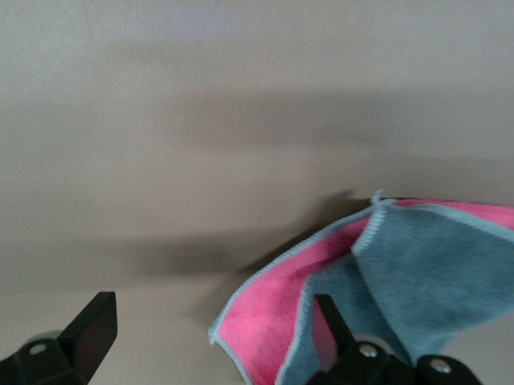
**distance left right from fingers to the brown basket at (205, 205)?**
I'd need a view that shows the brown basket, and this one doesn't.

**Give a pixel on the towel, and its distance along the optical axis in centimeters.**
(394, 273), 19.9 cm

